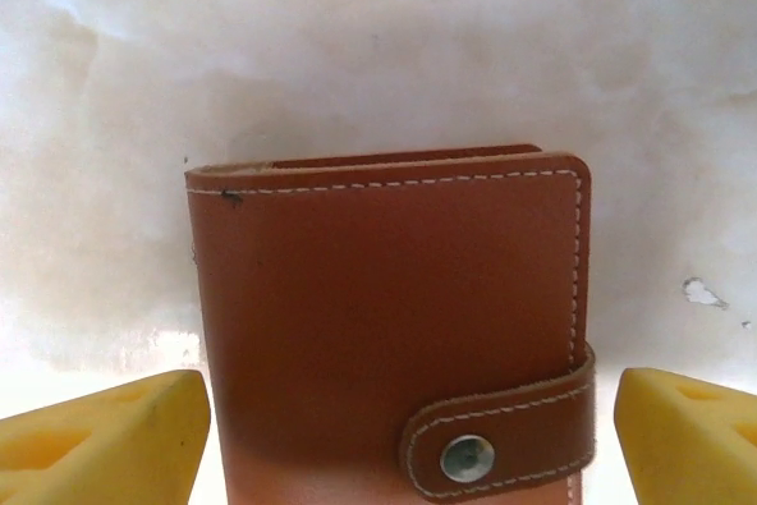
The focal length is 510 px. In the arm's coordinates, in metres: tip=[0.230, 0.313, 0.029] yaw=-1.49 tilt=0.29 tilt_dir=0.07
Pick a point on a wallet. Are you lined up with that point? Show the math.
Wallet: at (393, 297)
Going straight down, the gripper lands at: (412, 393)
Offset right in the image ~ -0.003 m
Offset up in the image ~ 0.019 m
Image right, in the arm's axes = (cos(yaw), sin(yaw)) = (cos(-1.49), sin(-1.49)) = (0.081, -0.997)
Image up, in the arm's axes = (-sin(yaw), cos(yaw)) = (0.997, 0.081)
Move = offset right * image right + offset up * image up = -0.003 * (0.081, -0.997) + 0.019 * (0.997, 0.081) = (0.019, 0.005) m
Target = tip + move = (0.230, 0.313) + (0.019, 0.005) = (0.249, 0.318) m
Distance to move = sqrt(0.019**2 + 0.005**2) = 0.01965 m
Lined up (within 0.02 m)? 0.01965 < 0.02, so yes
